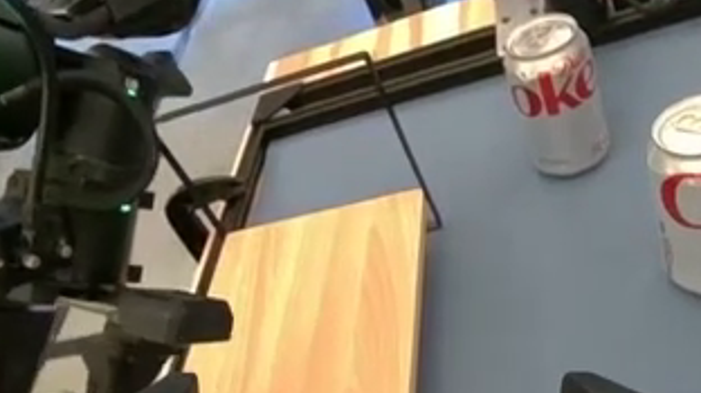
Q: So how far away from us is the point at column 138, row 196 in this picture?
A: 14.2 inches.
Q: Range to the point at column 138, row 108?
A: 14.2 inches.
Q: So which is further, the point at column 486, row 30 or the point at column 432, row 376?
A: The point at column 486, row 30.
